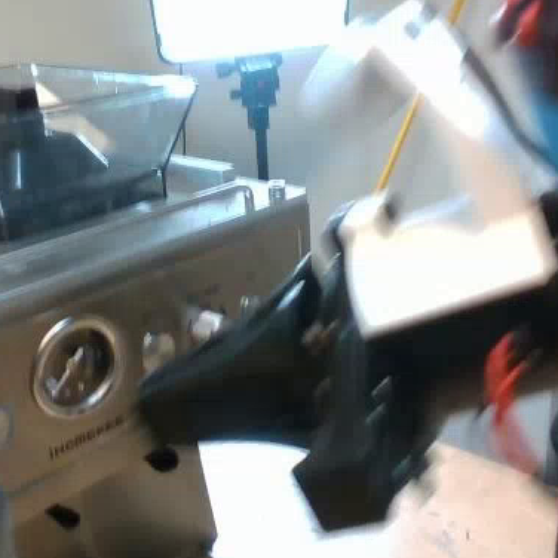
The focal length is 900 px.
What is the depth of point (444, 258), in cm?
23.7
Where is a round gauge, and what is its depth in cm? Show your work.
Position in the image: (76, 359)
Edges: (77, 319), (77, 414)
Size in pixels = 414 - 319 = 95 px
True size ≈ 4.2 cm
Distance from the camera = focal length * true size / size in pixels = 900 * 4.2 / 95 = 39.8 cm
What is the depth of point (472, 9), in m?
1.302
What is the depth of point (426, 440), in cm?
25.4
